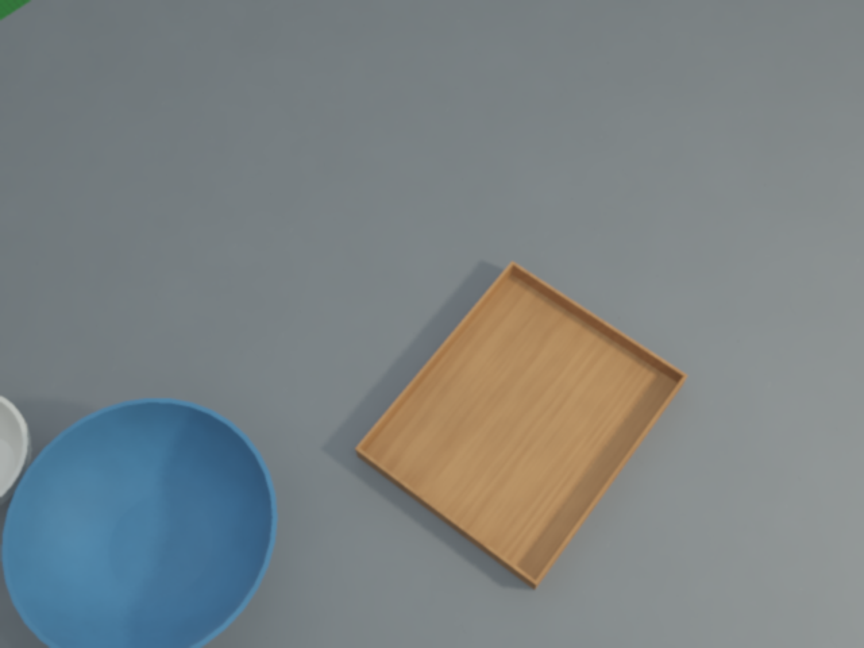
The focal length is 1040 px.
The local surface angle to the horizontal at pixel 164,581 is 0 deg.
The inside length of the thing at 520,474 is 7 inches.
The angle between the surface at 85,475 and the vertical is 41 deg.
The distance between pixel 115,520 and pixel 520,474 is 10 inches.
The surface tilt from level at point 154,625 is 36 deg.
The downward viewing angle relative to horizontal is 65 deg.
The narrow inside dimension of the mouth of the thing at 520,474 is 5 inches.
